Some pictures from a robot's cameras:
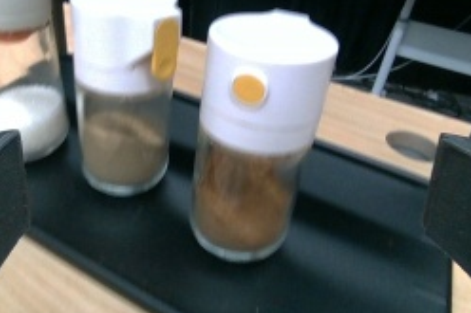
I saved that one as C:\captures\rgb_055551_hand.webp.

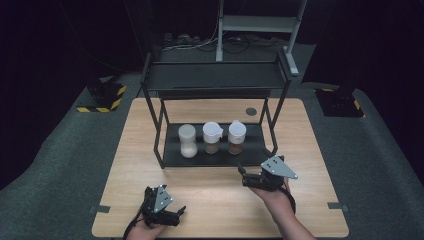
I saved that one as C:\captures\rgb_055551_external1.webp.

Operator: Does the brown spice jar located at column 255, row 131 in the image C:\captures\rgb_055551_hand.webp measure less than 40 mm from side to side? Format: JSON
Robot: {"result": false}
